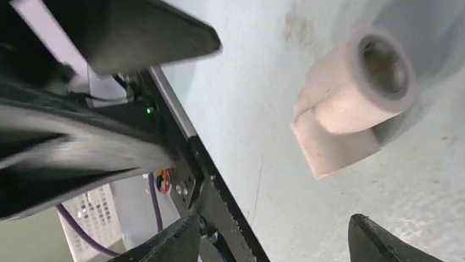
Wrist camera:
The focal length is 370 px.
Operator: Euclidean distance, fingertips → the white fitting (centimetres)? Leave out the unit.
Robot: 6.2
